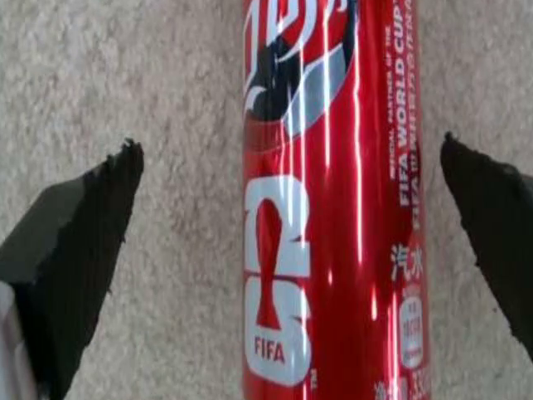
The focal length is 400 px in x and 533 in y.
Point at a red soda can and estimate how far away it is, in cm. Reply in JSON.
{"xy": [336, 326], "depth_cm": 10.3}
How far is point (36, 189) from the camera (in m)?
0.167
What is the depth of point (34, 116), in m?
0.170
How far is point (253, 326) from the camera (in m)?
0.113
